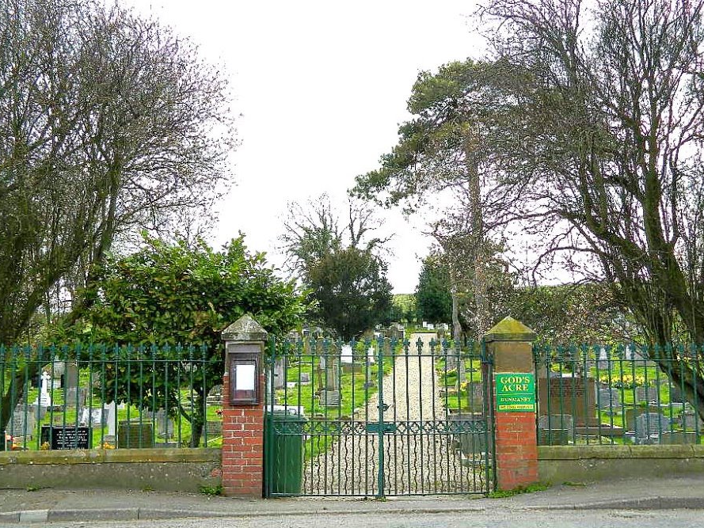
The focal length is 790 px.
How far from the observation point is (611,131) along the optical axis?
37.3 ft

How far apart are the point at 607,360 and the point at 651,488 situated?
4.83 ft

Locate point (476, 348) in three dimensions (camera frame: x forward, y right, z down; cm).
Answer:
(990, 156, 106)

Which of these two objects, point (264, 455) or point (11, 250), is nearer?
point (264, 455)

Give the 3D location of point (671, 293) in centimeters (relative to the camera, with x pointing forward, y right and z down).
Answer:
(1122, 453, 42)

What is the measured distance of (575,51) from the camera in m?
11.7

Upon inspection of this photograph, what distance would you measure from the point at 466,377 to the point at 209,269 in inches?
784

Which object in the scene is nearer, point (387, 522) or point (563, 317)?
point (387, 522)

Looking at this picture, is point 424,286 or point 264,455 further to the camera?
point 424,286

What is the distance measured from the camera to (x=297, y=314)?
1170cm

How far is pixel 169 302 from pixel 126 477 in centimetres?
256

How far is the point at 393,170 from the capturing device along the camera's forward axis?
94.5ft

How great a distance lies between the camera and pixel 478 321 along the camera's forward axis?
2653cm

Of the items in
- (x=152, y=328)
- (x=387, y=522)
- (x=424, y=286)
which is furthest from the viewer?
(x=424, y=286)

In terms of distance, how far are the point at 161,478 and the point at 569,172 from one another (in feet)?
22.8

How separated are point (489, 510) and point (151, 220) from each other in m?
8.02

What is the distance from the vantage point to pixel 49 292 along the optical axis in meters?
13.3

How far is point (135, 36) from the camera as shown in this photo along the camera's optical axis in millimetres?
12816

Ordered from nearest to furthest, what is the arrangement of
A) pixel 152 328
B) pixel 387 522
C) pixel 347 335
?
pixel 387 522, pixel 152 328, pixel 347 335

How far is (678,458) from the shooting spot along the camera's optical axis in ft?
30.6

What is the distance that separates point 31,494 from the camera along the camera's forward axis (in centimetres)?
883

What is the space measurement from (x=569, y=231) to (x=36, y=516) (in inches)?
322

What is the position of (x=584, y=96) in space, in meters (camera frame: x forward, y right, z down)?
(11.36, 3.35, -2.41)
